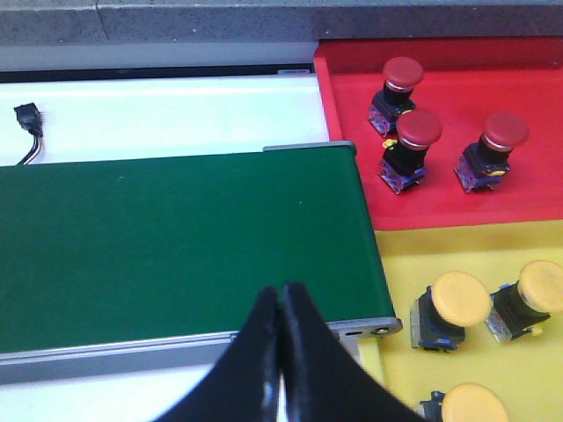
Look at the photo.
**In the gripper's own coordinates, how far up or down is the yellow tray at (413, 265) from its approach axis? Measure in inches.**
Down: 5 inches.

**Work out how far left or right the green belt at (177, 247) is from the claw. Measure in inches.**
Left: 3 inches.

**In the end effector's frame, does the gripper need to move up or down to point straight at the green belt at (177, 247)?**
Down.

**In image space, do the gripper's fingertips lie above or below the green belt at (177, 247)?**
Below.

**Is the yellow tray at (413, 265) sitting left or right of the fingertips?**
Right.

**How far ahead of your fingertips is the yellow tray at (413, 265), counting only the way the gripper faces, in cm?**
~24 centimetres.

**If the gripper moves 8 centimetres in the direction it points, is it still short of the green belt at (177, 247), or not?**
Yes.

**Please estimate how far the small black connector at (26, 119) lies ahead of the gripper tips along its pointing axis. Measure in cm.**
~35 centimetres.

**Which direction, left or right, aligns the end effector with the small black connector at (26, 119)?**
Left.

